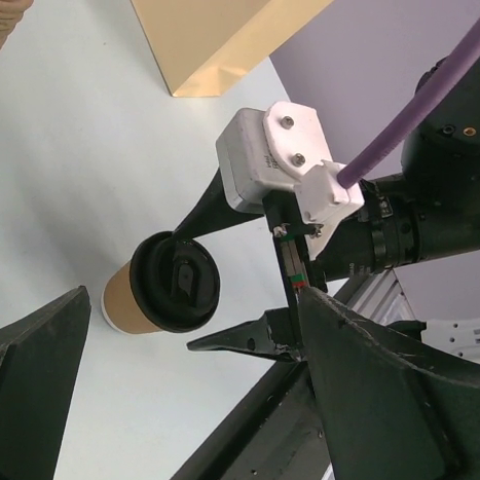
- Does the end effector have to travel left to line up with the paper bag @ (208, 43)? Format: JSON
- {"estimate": false}
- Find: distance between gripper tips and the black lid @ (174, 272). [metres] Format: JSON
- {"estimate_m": 0.183}
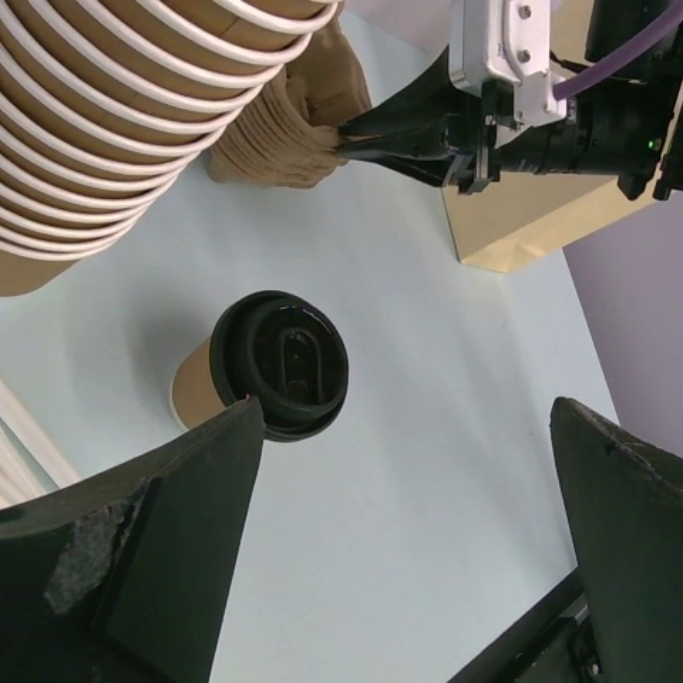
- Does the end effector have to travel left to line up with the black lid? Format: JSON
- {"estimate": true}
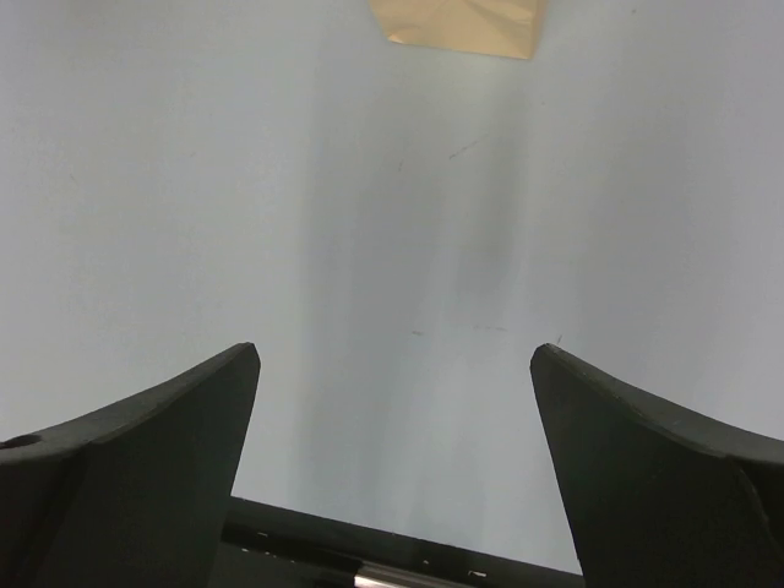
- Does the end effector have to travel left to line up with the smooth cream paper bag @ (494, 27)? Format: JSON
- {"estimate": false}
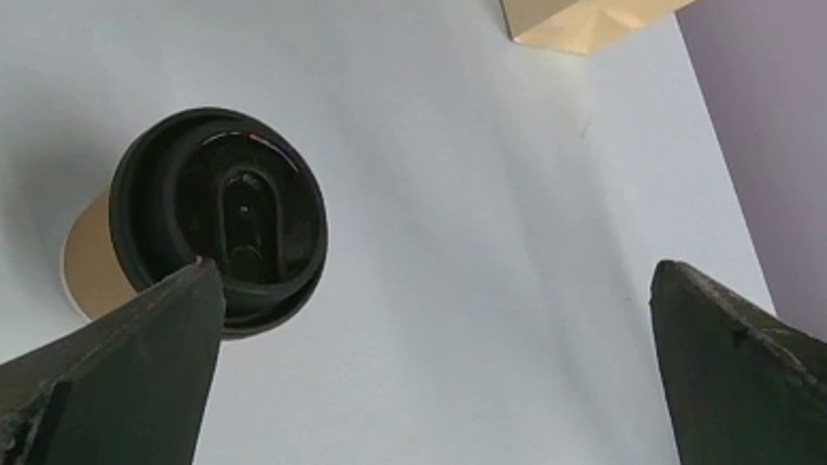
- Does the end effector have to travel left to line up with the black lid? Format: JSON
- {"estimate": true}
